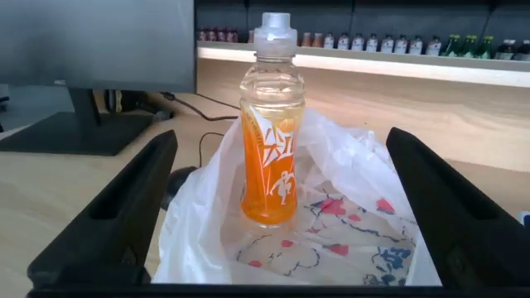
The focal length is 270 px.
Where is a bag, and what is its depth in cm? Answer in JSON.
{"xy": [344, 245], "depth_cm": 30.4}
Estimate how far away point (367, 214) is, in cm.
34.8
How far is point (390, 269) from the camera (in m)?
0.271
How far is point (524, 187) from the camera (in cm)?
42.1
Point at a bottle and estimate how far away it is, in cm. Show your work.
Position in the image: (271, 87)
Endpoints: (242, 120), (301, 120)
Size in the image = 301 − 242 = 59 px
Physical size ≈ 5.7 cm
Distance from the camera = focal length × physical size / size in the image = 270 × 5.7 / 59 = 26.1 cm
